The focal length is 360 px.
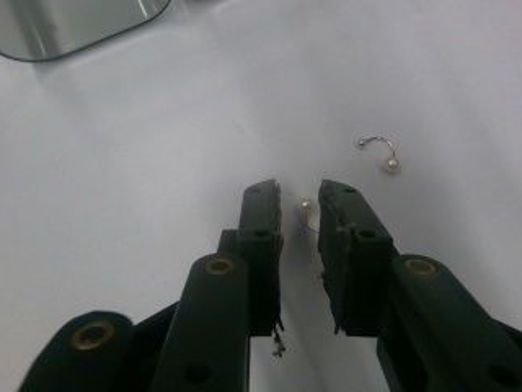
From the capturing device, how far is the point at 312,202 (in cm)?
12.1

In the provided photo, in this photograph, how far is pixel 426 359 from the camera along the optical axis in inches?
2.08

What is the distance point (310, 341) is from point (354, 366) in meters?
0.017

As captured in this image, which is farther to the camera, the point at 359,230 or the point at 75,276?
the point at 75,276

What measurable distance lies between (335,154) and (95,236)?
0.281ft

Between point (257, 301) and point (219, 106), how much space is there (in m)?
0.074

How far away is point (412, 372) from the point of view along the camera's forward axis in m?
0.060

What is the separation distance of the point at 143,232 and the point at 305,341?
2.55 inches

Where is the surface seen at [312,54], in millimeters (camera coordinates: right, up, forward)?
(19, 51, 128)

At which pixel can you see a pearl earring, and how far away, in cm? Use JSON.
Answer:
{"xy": [305, 206], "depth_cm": 12.1}

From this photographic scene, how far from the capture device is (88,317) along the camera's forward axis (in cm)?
6.2

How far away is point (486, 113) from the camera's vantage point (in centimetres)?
12.8

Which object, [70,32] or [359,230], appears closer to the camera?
[359,230]

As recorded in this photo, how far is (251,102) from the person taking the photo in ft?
0.410

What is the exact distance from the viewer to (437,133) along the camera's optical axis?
0.127 m

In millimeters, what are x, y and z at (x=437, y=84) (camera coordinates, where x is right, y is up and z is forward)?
(65, 41, 129)

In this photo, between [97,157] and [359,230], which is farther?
[97,157]

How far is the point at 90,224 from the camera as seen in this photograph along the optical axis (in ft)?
0.385
